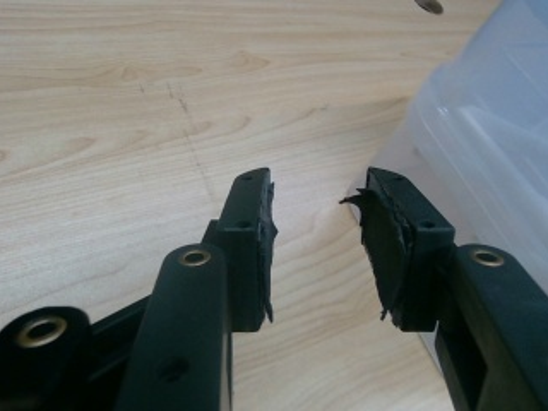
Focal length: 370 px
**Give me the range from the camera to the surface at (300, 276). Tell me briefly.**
9.7 inches or so.

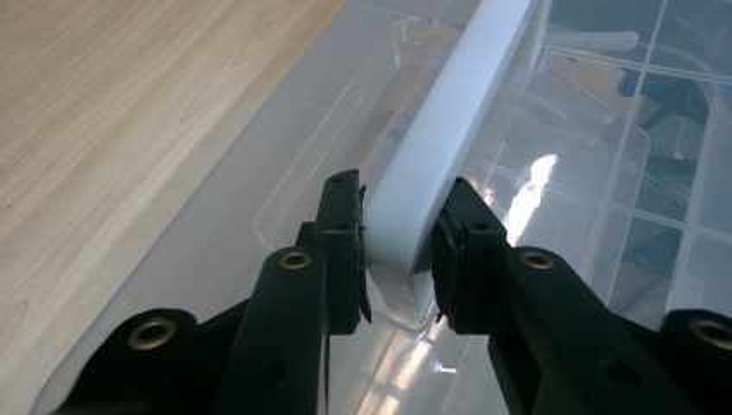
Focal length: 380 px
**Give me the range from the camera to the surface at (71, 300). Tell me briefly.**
10.6 inches or so.

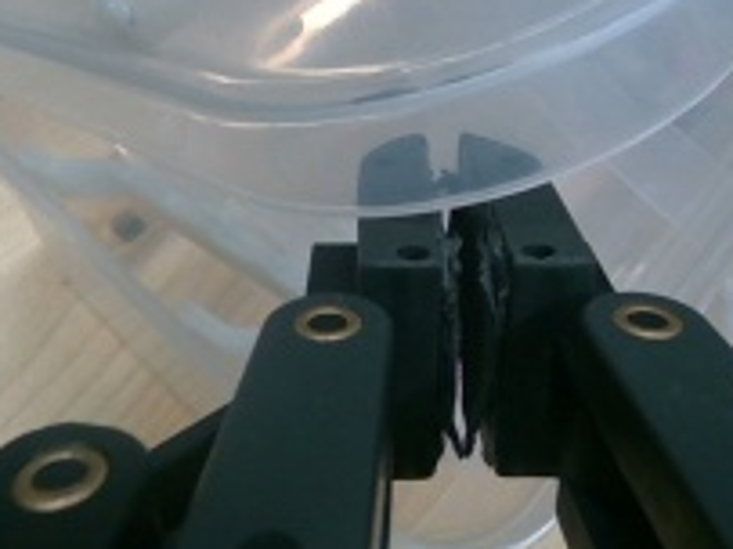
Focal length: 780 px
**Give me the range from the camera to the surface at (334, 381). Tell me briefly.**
2.7 inches or so.

